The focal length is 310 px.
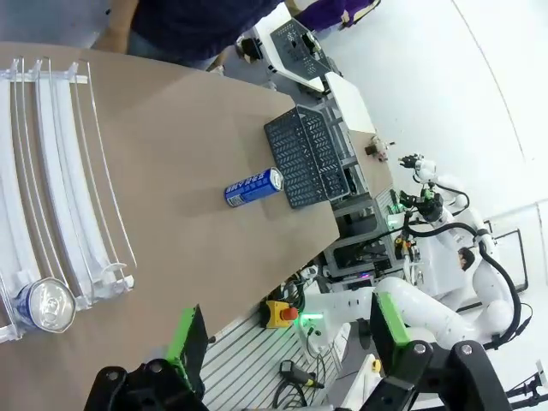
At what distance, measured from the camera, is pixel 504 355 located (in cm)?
263.6

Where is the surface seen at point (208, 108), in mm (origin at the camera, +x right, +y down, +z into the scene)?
(-165, -255, 734)

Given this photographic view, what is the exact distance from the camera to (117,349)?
15.44 inches

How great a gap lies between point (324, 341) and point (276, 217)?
498 mm

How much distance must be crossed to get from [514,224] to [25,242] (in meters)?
4.535

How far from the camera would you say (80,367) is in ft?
1.096

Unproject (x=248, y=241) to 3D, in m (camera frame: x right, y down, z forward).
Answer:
(-0.062, 0.071, 0.729)

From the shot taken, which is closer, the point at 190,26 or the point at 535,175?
the point at 190,26

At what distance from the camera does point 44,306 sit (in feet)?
0.720

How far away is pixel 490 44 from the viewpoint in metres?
3.035

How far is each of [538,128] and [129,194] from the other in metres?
4.498

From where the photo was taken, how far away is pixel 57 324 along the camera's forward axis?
22.5 cm

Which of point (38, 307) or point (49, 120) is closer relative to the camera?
point (38, 307)

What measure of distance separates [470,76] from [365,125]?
1965 mm

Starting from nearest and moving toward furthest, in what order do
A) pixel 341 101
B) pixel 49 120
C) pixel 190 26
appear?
pixel 49 120 < pixel 190 26 < pixel 341 101

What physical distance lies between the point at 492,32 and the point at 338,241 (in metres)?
3.613

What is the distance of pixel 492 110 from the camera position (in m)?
3.206

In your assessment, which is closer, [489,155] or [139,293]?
[139,293]

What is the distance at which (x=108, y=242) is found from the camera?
435 millimetres

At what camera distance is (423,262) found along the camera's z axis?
2.699 metres

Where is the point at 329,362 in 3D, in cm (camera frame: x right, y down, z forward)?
(21.5, 60.1, 112.2)

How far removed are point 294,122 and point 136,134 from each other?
48.0cm

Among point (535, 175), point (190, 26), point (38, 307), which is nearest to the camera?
point (38, 307)
